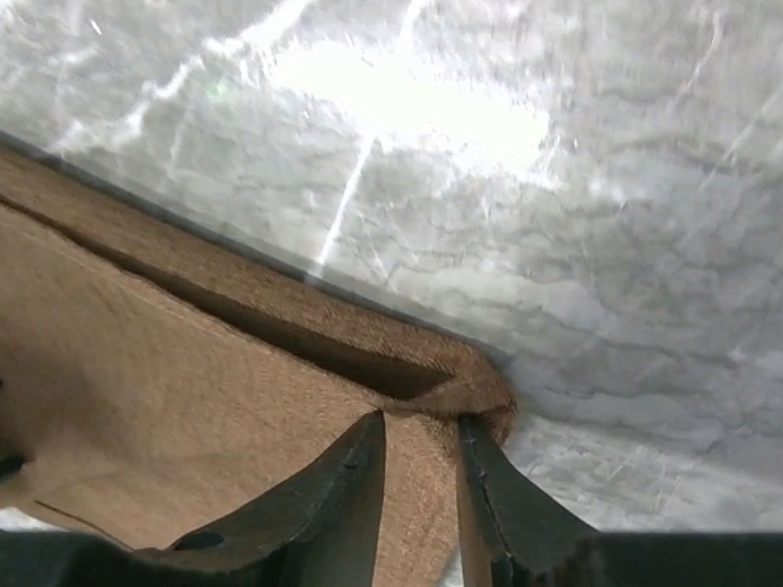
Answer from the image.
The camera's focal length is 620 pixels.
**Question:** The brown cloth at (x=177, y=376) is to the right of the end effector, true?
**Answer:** No

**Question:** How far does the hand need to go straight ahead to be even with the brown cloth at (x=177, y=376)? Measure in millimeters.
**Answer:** Approx. 44 millimeters.

